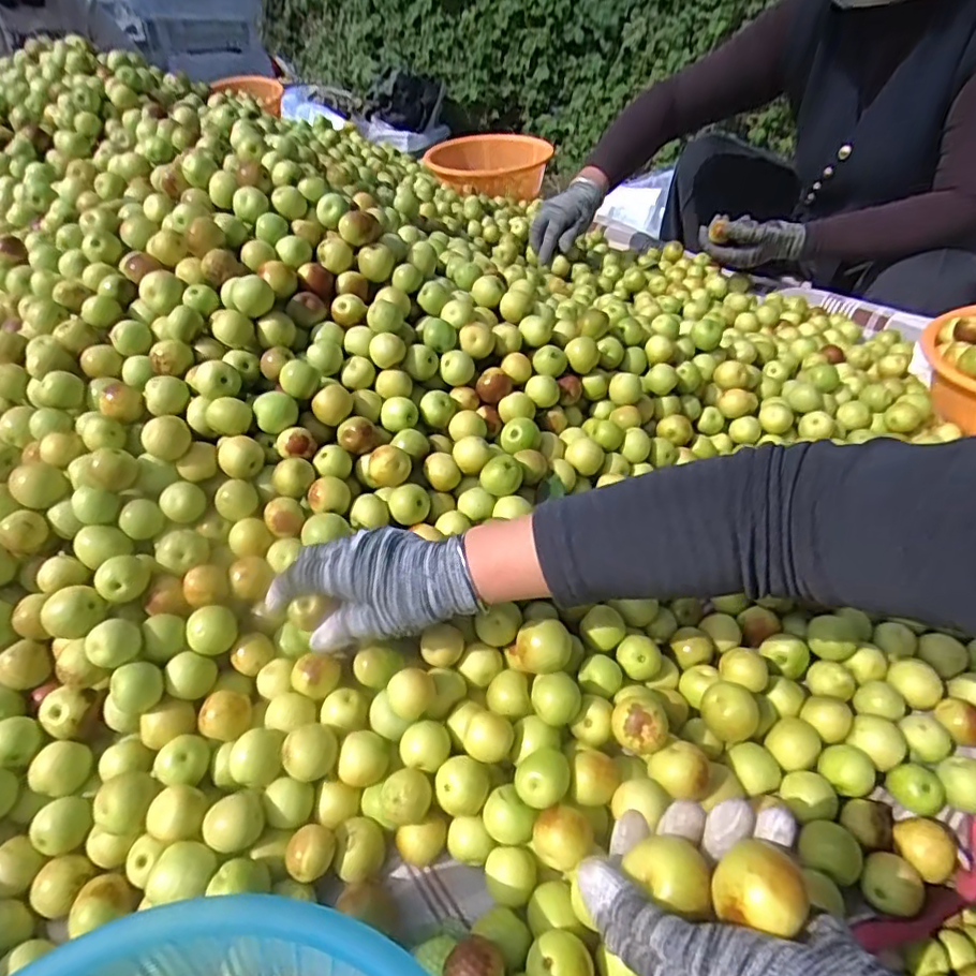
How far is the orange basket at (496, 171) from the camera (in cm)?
129.1
